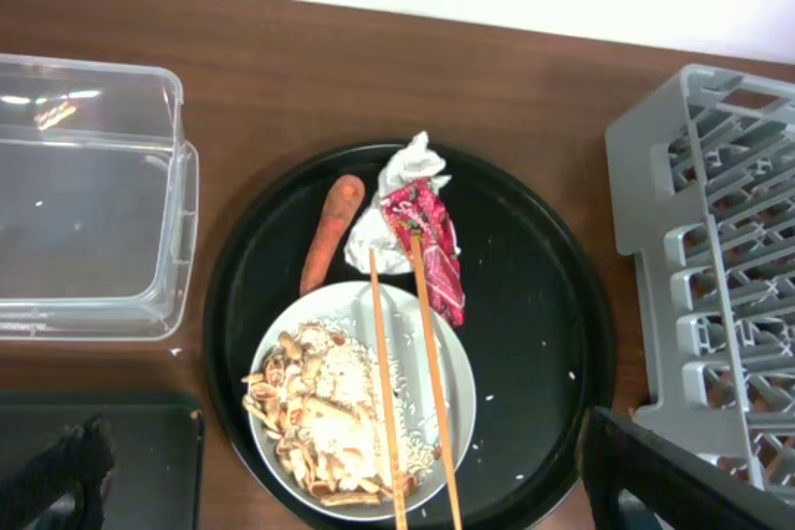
[request] Looking at this shot, is the chopsticks at (384, 367) on the right side of the fingertips?
[reply] yes
[request] The plate at (449, 386) stays still: does the gripper need to go right to line up with it?
[reply] yes
